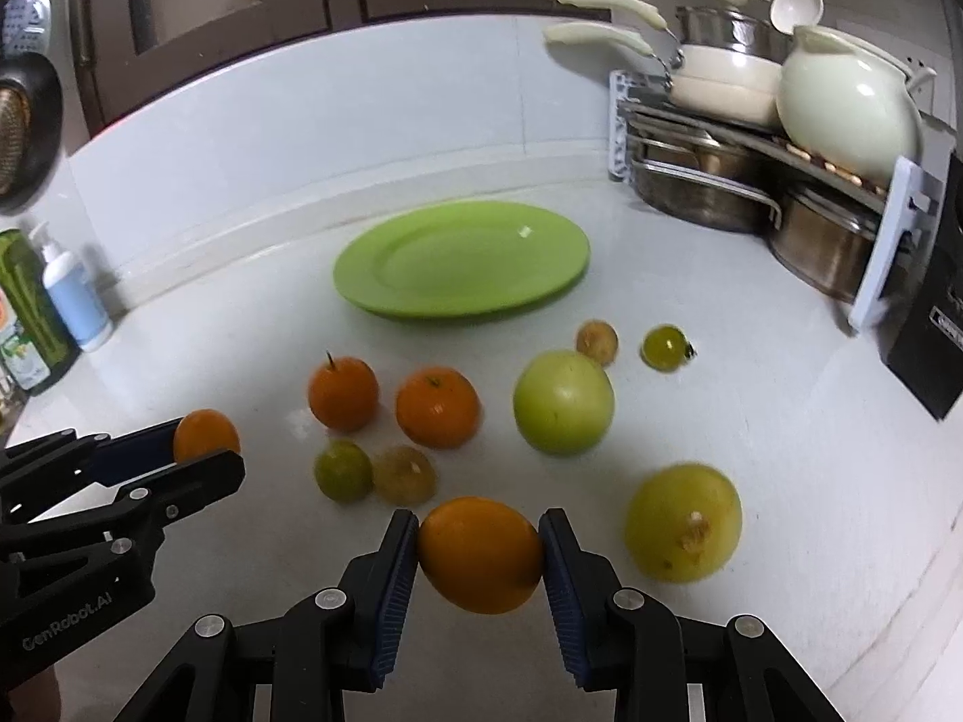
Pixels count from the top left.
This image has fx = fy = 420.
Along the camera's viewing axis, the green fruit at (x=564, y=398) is 17.9 centimeters out.
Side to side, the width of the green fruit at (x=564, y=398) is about 4.7 centimeters.
